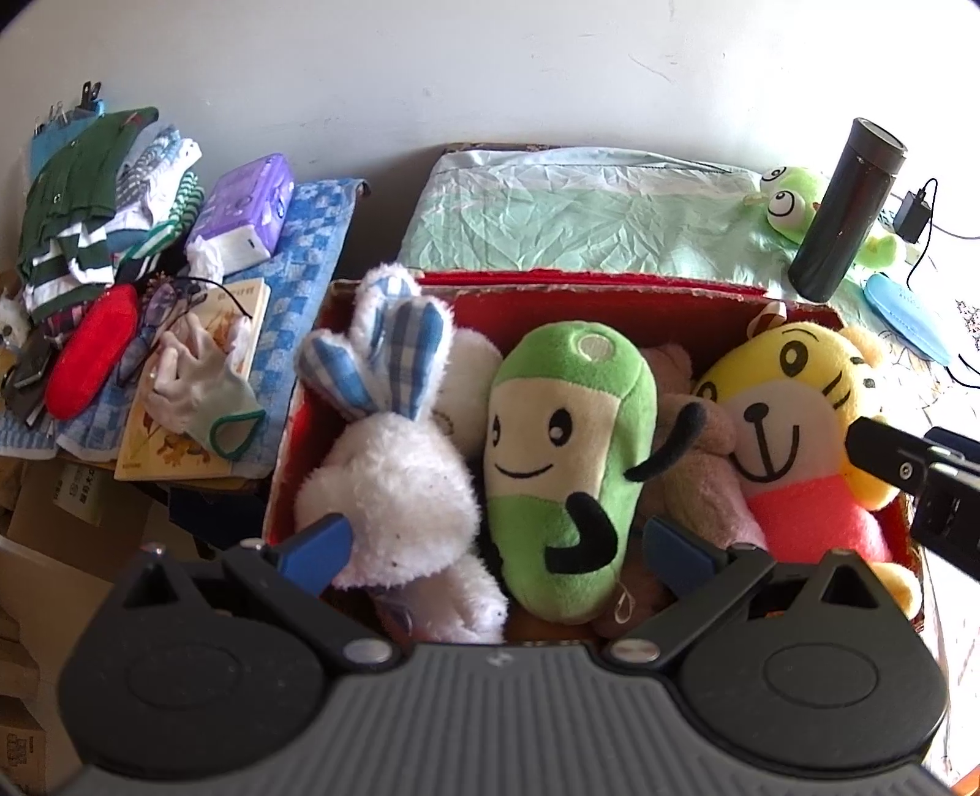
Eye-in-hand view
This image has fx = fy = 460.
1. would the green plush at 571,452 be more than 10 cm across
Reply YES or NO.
NO.
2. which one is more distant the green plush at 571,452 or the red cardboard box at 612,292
The red cardboard box lies farther out.
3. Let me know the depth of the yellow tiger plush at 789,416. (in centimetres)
Roughly 18.6 cm.
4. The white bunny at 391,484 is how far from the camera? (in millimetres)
155 mm from the camera.
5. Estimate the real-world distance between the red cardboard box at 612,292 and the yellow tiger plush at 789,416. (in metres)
0.109 m or so.
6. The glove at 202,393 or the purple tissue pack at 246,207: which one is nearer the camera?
Closer: the glove
